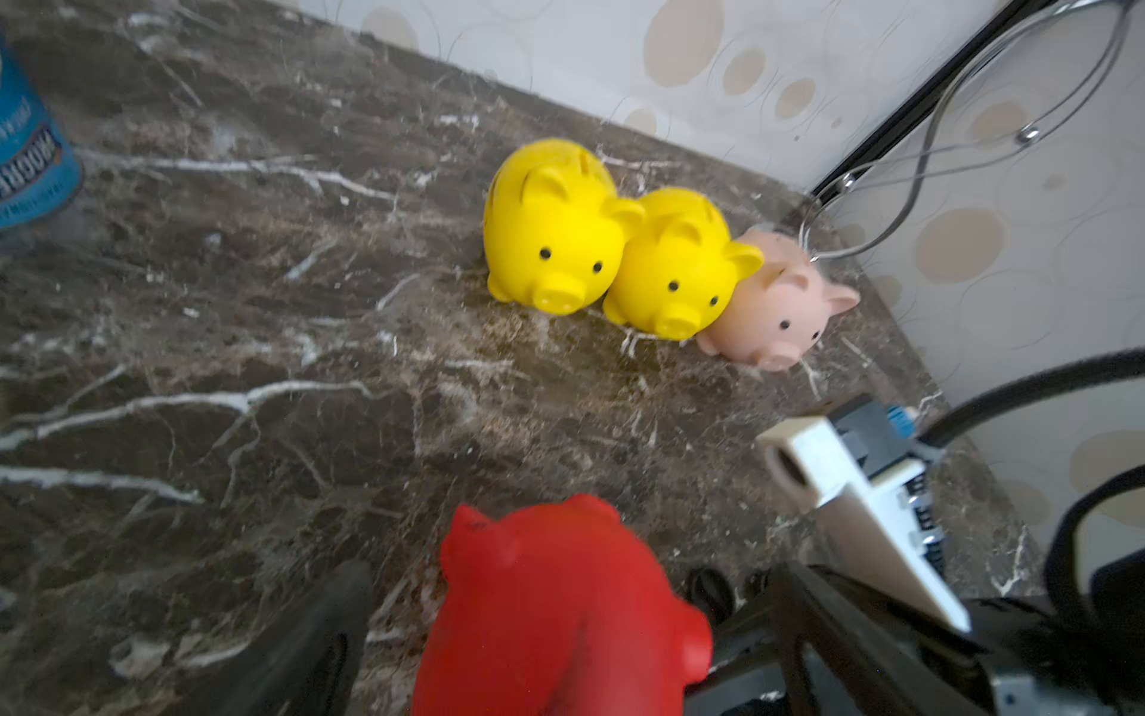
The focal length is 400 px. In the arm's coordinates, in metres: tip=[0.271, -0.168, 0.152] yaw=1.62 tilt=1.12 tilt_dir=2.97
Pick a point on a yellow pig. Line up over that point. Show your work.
Yellow pig: pixel (686, 264)
Going straight down, the gripper lands at: (447, 619)
Offset right in the picture ≈ 0.116 m
Offset up in the picture ≈ 0.201 m
Picture right, in the arm's axes = (cos(yaw), sin(yaw)) = (cos(1.62), sin(1.62)) = (-0.049, 0.999)
Picture up, in the arm's axes = (-sin(yaw), cos(yaw)) = (-0.999, -0.049)
Move = offset right * picture right + offset up * picture up = 0.116 * (-0.049, 0.999) + 0.201 * (-0.999, -0.049) = (-0.206, 0.106) m
Goal = tip + move = (0.271, -0.168) + (-0.206, 0.106) = (0.065, -0.062) m
Distance to move = sqrt((-0.206)^2 + 0.106^2) = 0.232 m
Lined up to begin with (within 0.02 m)? 0.232 >= 0.02, so no
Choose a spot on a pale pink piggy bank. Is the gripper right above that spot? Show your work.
Pale pink piggy bank: pixel (769, 326)
Going straight down, the gripper lands at: (447, 619)
Offset right in the picture ≈ 0.211 m
Offset up in the picture ≈ 0.191 m
Picture right, in the arm's axes = (cos(yaw), sin(yaw)) = (cos(1.62), sin(1.62)) = (-0.049, 0.999)
Picture up, in the arm's axes = (-sin(yaw), cos(yaw)) = (-0.999, -0.049)
Move = offset right * picture right + offset up * picture up = 0.211 * (-0.049, 0.999) + 0.191 * (-0.999, -0.049) = (-0.201, 0.201) m
Goal = tip + move = (0.271, -0.168) + (-0.201, 0.201) = (0.070, 0.033) m
Distance to move = sqrt((-0.201)^2 + 0.201^2) = 0.284 m
Lined up (within 0.02 m)? 0.284 >= 0.02, so no
